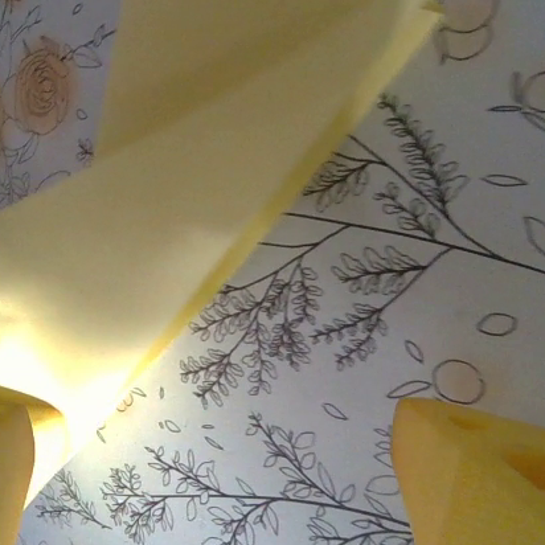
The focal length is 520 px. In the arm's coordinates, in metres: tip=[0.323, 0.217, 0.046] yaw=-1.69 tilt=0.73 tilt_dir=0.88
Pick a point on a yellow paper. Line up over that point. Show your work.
Yellow paper: at (242, 81)
Spot straight below the gripper: (296, 373)
Error right in the picture: about -0.011 m
Error up in the picture: about 0.067 m
Picture right, in the arm's axes = (cos(yaw), sin(yaw)) = (cos(-1.69), sin(-1.69)) = (-0.119, -0.993)
Picture up, in the arm's axes = (-sin(yaw), cos(yaw)) = (0.993, -0.119)
Move = error right * picture right + error up * picture up = -0.011 * (-0.119, -0.993) + 0.067 * (0.993, -0.119) = (0.068, 0.003) m
New position = tip + move = (0.323, 0.217) + (0.068, 0.003) = (0.391, 0.220) m
Length of the move = sqrt(0.068^2 + 0.003^2) = 0.068 m
Lined up before the move (within 0.02 m)? 0.068 >= 0.02, so no
